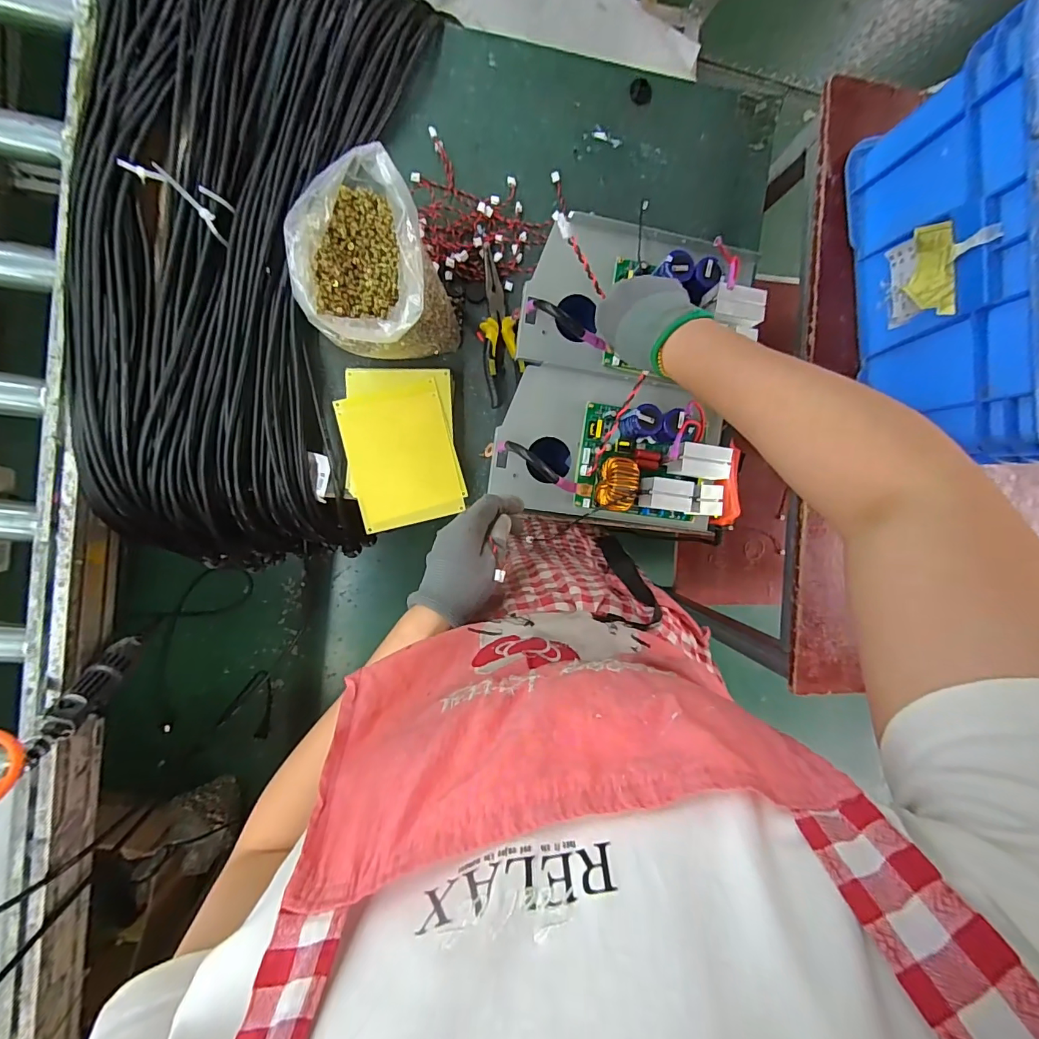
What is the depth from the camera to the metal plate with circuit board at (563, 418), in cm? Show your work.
Opposite edges: (488, 490), (708, 521)
Physical size parallel to the image plane ~ 25.0 cm
Size in pixels = sqrt((708 - 488)**2 + (521 - 490)**2) = 222 px
Focal length ~ 470 px
Depth = focal length * physical size / size in pixels = 470 * 25.0 / 222 = 52.9 cm
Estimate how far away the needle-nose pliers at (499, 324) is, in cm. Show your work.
Opposite edges: (485, 242), (497, 408)
Physical size parallel to the image plane ~ 21.4 cm
Size in pixels = sqrt((497 - 485)**2 + (408 - 242)**2) = 166 px
Depth = focal length * physical size / size in pixels = 470 * 21.4 / 166 = 60.6 cm
